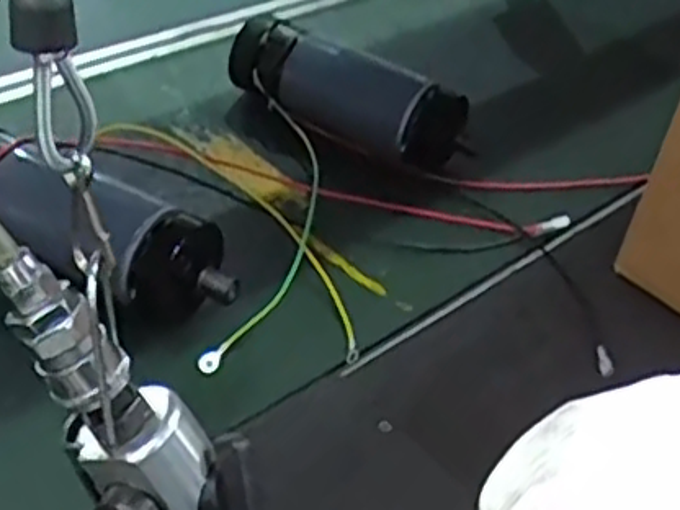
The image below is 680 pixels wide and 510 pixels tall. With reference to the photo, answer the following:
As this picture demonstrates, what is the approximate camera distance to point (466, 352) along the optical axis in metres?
0.640

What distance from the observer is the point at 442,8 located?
1087 mm

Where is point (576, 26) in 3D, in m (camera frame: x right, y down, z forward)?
(0.298, -0.288, 1.172)

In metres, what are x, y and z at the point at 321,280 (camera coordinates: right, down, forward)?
(-0.013, 0.018, 0.662)

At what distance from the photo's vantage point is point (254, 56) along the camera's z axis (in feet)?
2.732

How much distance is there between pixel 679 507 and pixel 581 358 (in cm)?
45.6

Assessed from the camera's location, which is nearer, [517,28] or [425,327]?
[425,327]

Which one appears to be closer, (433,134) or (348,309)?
(348,309)

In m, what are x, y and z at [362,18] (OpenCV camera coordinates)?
(0.026, -0.280, 1.101)

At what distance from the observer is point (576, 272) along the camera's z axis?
71.0cm

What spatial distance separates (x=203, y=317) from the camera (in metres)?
0.610

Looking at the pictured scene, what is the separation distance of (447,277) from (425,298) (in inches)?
1.44

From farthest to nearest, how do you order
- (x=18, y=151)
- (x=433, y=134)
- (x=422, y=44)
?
(x=422, y=44) → (x=433, y=134) → (x=18, y=151)

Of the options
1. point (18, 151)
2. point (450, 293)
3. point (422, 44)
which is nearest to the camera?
point (18, 151)

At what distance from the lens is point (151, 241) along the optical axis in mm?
589

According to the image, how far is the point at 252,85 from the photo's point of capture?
0.841 meters

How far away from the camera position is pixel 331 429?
570 mm

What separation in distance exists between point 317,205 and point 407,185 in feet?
0.335

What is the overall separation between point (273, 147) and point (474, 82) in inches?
13.17

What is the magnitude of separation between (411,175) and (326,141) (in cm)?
8.8

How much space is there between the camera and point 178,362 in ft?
1.928

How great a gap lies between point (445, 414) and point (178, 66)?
19.41 inches

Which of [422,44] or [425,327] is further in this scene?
[422,44]
